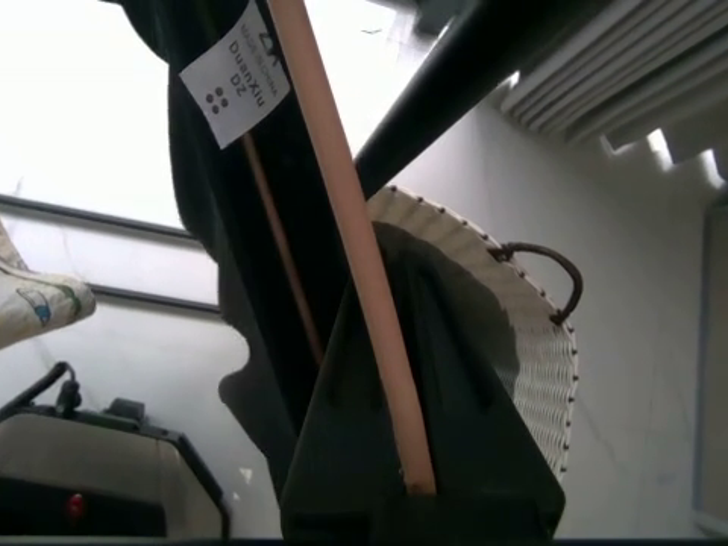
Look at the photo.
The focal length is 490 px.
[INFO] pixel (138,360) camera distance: 993 mm
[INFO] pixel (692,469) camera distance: 1256 mm
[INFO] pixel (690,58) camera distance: 889 mm
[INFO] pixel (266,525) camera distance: 1027 mm
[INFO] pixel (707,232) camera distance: 1326 mm
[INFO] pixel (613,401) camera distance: 1224 mm
